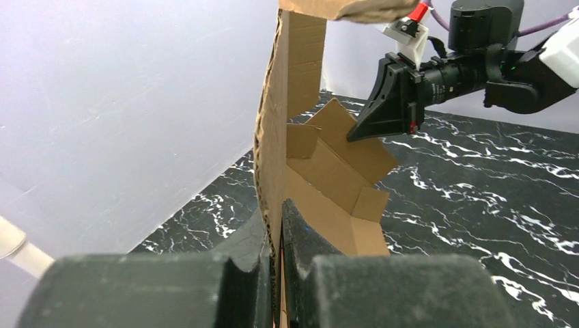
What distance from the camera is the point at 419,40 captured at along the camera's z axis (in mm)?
351

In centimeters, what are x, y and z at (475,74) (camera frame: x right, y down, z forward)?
(24.9, -11.9, 37.9)

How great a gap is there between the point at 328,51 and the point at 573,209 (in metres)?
0.68

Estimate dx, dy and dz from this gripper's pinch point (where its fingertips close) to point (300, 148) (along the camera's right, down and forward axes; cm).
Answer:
(2.6, -4.4, 28.1)

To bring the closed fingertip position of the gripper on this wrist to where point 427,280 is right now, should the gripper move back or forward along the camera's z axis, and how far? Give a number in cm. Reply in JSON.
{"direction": "back", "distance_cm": 11.8}

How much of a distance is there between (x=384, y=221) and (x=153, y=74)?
533 millimetres

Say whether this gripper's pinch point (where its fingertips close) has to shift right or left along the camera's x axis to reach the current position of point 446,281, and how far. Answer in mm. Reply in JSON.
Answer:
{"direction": "right", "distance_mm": 20}

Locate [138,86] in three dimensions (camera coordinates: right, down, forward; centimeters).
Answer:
(-28.8, -15.9, 58.2)

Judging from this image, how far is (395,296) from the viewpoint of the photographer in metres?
0.03

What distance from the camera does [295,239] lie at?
3.47 inches

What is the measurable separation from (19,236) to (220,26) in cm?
54.8

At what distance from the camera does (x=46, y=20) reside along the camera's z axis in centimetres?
46.0

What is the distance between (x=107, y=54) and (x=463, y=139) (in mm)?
727

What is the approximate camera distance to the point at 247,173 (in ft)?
2.45

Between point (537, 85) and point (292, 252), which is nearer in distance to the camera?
point (292, 252)

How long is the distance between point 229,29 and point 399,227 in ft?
1.86

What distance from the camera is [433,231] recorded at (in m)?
0.49

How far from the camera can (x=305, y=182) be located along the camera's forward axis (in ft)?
1.49

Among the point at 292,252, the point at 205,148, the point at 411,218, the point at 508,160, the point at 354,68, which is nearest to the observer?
the point at 292,252

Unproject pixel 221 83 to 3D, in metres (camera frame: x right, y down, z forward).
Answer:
(-0.151, -0.202, 0.713)

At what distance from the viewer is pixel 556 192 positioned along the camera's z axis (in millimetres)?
482

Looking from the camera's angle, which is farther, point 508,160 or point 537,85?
point 508,160

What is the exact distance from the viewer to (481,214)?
0.49 meters

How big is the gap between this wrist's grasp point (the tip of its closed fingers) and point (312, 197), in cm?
30.1

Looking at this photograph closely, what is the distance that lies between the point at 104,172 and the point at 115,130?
8.7 centimetres

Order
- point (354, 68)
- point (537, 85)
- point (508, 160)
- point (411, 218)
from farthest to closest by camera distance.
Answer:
1. point (354, 68)
2. point (508, 160)
3. point (411, 218)
4. point (537, 85)

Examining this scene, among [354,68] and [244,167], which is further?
[354,68]
